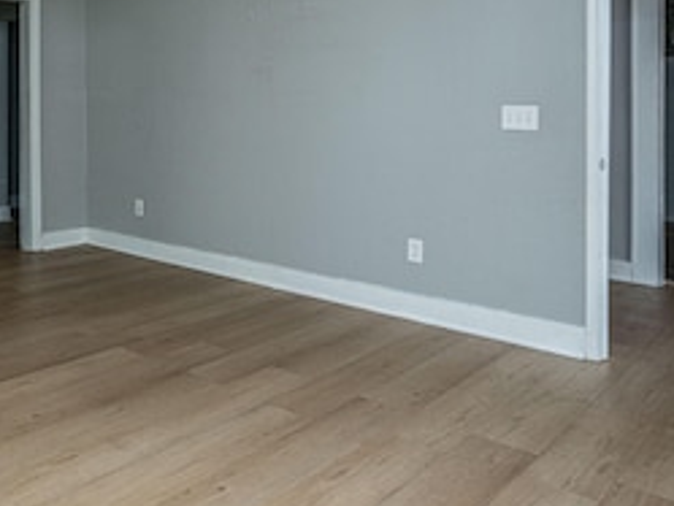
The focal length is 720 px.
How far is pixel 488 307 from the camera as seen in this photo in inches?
170

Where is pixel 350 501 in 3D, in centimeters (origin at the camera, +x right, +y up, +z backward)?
(0, -75, -249)

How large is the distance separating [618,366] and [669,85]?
5551 mm

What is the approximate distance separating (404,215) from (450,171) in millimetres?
381

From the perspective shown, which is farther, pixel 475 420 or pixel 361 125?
pixel 361 125

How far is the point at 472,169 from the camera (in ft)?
14.0

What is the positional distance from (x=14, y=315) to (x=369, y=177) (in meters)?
2.29

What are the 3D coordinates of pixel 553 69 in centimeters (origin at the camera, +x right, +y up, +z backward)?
(105, 96, -395)

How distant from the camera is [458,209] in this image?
434 centimetres

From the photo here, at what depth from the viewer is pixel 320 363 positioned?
3694 millimetres

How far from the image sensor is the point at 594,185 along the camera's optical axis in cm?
396

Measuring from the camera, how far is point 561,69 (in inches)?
155

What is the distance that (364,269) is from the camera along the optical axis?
4.70 meters

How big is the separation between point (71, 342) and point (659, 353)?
2.94 m

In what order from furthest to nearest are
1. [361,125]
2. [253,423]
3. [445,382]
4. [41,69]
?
[41,69]
[361,125]
[445,382]
[253,423]

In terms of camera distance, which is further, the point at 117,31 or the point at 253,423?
the point at 117,31

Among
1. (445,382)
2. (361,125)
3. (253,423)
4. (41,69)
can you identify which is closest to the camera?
(253,423)

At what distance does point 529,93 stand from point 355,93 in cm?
100

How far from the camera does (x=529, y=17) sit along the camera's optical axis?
3.97 metres

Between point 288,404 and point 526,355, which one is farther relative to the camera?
point 526,355

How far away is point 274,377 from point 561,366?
4.56 ft

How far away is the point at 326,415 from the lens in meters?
3.11

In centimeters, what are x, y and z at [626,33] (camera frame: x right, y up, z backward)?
(192, 155, -546)
